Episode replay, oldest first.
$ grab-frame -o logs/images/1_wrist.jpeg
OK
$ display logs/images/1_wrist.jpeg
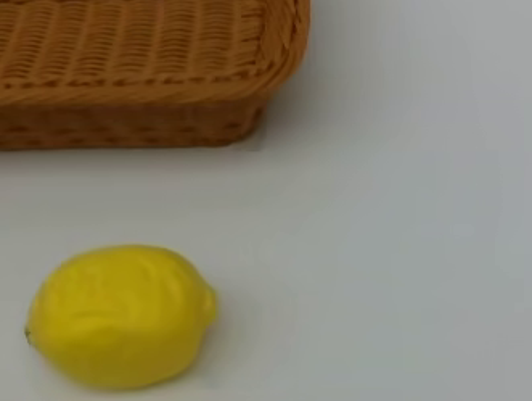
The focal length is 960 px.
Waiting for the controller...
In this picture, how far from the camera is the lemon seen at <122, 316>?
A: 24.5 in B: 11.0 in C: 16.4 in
C
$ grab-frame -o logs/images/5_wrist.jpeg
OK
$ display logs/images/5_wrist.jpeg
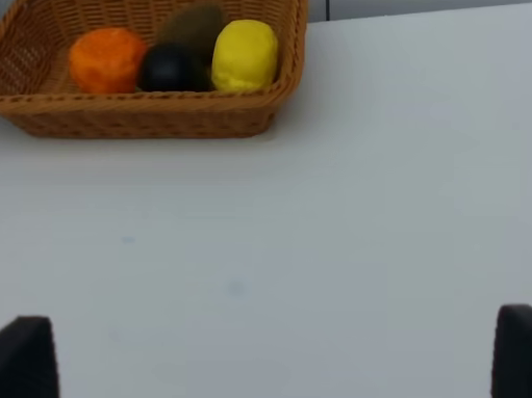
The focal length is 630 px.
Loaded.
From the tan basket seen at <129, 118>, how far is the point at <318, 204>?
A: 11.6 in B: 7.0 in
B
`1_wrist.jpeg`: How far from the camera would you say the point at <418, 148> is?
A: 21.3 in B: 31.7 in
A
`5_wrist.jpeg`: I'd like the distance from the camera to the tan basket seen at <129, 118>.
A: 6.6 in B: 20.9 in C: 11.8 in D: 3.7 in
B
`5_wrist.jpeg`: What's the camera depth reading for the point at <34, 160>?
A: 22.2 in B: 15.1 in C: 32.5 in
A
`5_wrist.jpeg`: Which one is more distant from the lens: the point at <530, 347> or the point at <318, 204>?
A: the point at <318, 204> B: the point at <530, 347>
A
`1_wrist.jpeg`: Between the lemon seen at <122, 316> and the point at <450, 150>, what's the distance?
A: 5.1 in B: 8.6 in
B
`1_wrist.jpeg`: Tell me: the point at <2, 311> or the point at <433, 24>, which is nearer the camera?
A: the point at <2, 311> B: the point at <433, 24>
A
